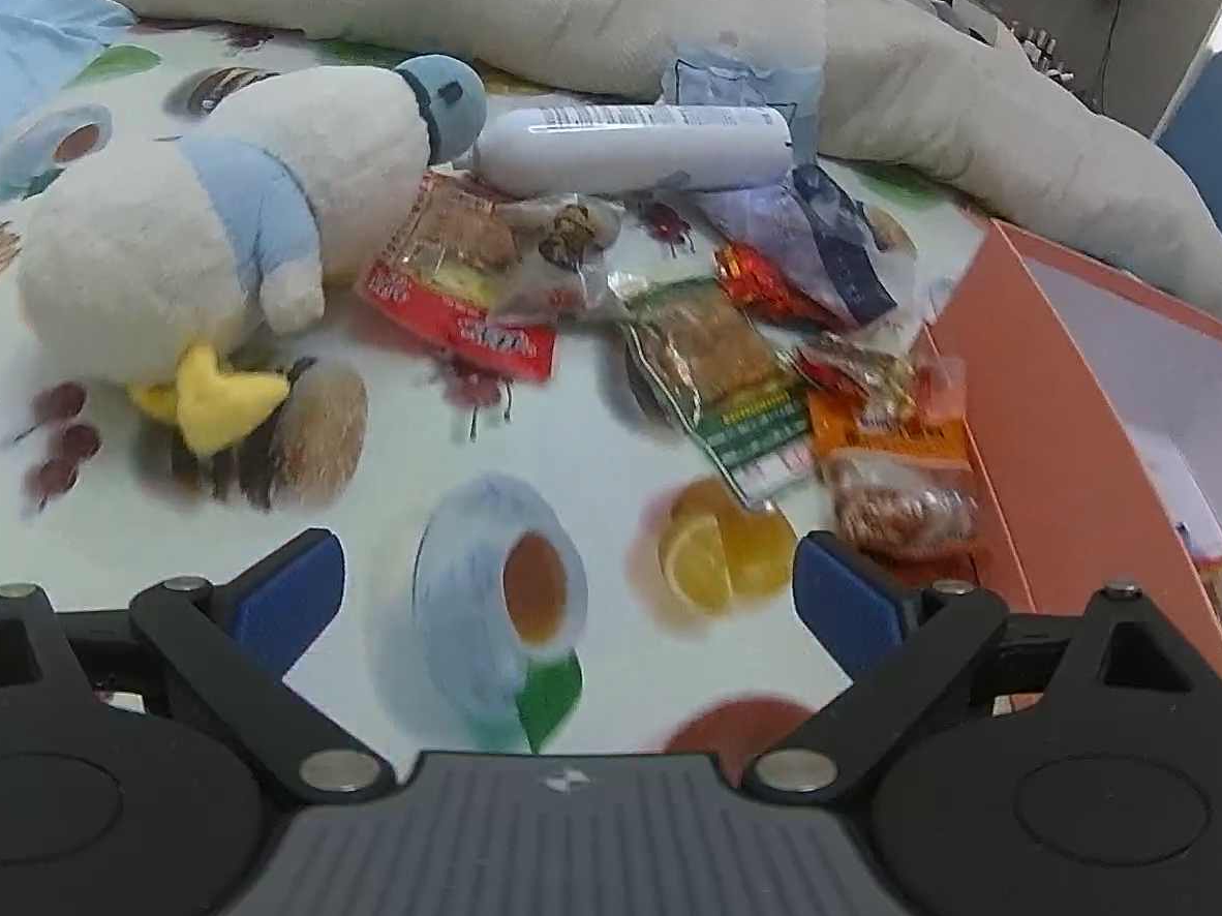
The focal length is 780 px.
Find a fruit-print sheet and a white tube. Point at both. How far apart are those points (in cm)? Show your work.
Fruit-print sheet: pixel (557, 581), depth ≈ 29.9 cm
White tube: pixel (580, 148), depth ≈ 47.1 cm
Offset across the image ≈ 21.9 cm
Depth offset = 47.1 − 29.9 = 17.2 cm
Distance = √(offset across the image² + depth offset²) = √(21.9² + 17.2²) = 27.8 cm
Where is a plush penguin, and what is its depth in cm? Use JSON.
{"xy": [160, 250], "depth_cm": 24.5}
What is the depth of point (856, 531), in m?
0.340
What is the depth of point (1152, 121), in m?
1.483
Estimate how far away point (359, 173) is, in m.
0.324
